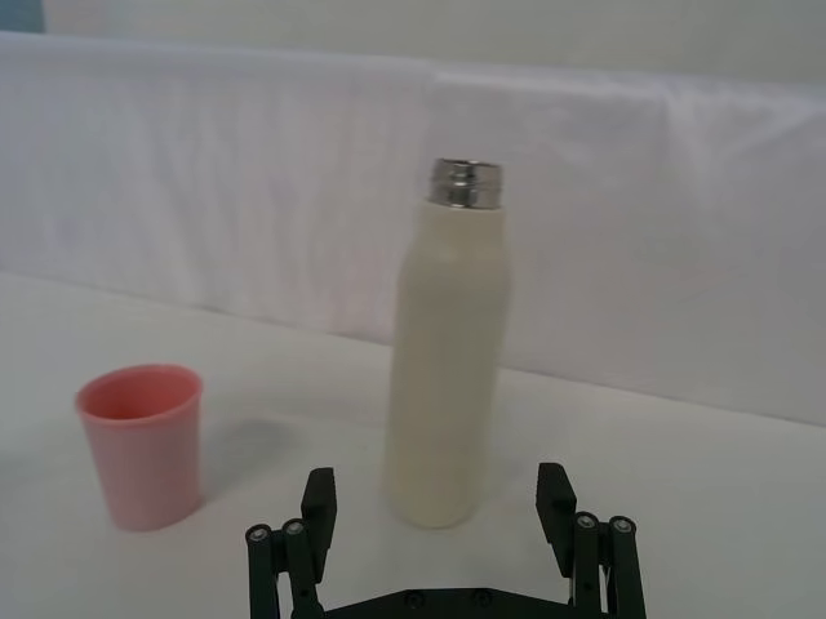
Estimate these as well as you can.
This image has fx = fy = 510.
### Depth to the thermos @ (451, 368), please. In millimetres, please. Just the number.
286

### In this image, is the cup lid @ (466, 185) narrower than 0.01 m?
Nope.

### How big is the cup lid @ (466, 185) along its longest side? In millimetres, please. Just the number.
37

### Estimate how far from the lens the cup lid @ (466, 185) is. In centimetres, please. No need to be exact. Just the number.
26

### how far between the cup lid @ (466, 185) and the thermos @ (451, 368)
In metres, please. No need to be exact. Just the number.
0.10

